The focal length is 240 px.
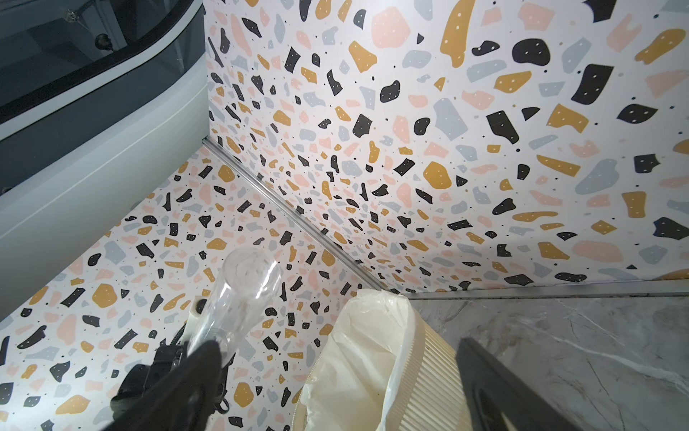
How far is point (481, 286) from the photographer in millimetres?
670

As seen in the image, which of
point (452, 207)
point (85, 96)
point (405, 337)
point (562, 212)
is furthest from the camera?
point (85, 96)

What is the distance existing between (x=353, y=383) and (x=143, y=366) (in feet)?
1.159

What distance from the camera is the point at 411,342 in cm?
28.8

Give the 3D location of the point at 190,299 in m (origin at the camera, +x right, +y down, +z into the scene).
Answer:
(-0.489, 0.261, 0.790)

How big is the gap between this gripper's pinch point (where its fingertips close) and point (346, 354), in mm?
432

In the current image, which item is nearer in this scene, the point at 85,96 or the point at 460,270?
the point at 460,270

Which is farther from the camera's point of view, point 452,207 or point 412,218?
point 412,218

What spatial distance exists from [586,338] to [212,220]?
1008 mm

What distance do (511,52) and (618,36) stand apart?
3.64 inches

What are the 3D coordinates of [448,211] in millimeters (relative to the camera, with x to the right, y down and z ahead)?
(249, -6, 550)

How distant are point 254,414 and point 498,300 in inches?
30.79

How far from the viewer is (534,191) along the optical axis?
0.416m

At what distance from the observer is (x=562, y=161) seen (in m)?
0.360

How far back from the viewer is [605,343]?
0.384 m

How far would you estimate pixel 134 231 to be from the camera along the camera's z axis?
78.4 centimetres

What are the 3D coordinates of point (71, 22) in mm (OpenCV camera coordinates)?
(-1785, -1190, 1608)

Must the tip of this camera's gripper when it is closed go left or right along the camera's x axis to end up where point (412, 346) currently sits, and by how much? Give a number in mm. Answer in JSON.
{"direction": "right", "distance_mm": 86}

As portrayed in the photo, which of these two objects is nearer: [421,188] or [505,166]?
[505,166]

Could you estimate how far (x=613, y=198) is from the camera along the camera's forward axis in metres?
0.357

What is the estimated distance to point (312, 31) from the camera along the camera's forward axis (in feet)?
1.430

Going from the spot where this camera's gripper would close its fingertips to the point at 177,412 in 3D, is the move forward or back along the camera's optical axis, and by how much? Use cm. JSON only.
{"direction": "back", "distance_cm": 2.3}

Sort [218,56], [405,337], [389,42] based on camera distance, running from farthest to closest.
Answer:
[218,56] → [389,42] → [405,337]

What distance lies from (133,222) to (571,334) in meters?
1.157

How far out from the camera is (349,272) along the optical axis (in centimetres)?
100.8

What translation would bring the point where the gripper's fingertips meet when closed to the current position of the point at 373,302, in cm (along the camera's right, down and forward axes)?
(6.1, 9.9, 34.3)

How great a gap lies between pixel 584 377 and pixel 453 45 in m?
0.514
